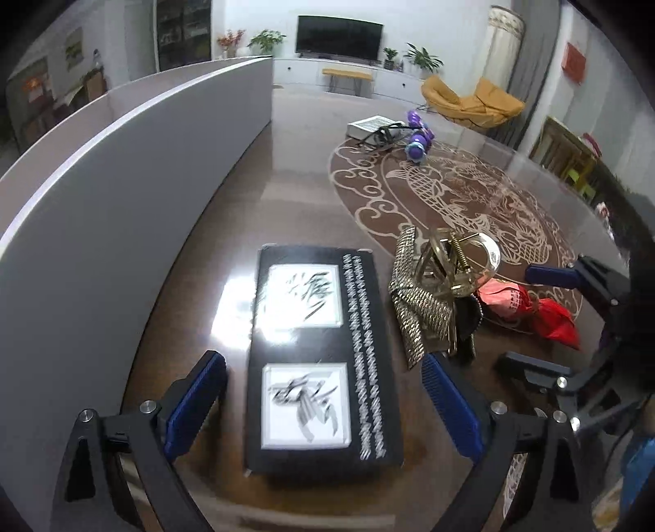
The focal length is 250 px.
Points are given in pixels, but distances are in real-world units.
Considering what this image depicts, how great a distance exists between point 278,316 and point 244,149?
0.732 ft

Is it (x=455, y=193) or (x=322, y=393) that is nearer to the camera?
(x=322, y=393)

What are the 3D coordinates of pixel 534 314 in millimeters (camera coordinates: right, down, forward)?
(157, 24, 136)

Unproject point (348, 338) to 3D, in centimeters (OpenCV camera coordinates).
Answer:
(1.1, 2.2, 9.9)

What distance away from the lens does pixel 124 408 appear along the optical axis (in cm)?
9.6

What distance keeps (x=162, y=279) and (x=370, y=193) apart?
184 mm

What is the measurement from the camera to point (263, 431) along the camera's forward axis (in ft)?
0.25

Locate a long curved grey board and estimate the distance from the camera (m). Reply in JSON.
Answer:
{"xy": [143, 172], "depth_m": 0.099}

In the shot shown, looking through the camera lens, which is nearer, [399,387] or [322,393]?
[322,393]

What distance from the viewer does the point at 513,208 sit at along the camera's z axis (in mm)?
252

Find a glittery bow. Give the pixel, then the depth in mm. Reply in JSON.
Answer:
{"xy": [434, 287], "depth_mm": 125}

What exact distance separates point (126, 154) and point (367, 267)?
0.13m

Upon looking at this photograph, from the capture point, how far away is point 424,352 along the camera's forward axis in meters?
0.13

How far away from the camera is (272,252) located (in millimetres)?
121

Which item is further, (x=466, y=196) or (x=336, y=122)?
(x=336, y=122)

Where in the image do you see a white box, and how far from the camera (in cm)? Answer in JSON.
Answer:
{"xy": [369, 125], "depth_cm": 28.6}

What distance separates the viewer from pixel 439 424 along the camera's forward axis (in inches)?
4.35

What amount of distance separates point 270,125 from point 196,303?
0.28 metres

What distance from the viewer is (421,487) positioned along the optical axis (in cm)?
9.0

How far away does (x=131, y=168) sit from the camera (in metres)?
0.09
